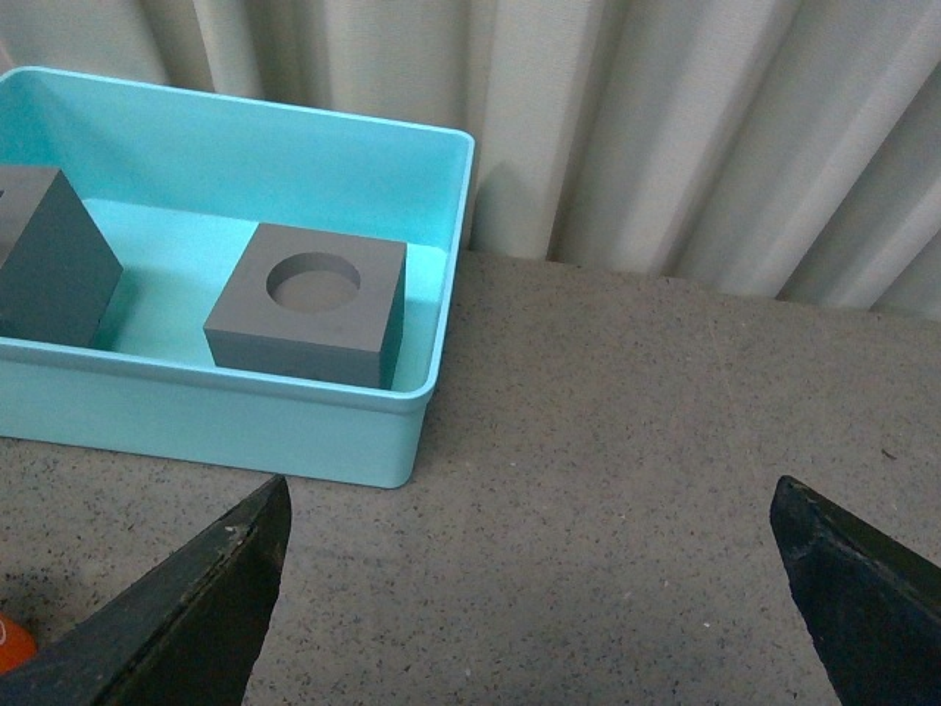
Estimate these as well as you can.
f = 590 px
Operator: If a wiper moved rightward across the whole photo, which would it pass later, the held cube near (52, 271) or the round-recess cube near (306, 303)?
[A] the round-recess cube
[B] the held cube
Robot: [A]
Operator: If the round-recess cube near (306, 303) drifted to the left in the image, would it gain clearance from the held cube near (52, 271)?
[A] no
[B] yes
Robot: [A]
